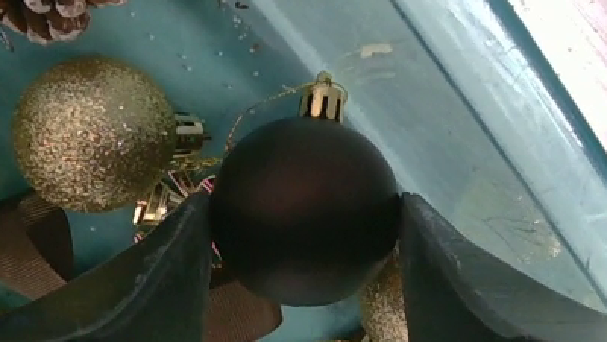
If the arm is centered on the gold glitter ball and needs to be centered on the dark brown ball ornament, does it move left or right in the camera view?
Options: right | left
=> right
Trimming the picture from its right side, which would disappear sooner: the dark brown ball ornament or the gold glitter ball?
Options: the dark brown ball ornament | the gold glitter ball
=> the dark brown ball ornament
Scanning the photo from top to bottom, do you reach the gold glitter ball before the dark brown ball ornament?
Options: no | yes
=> yes
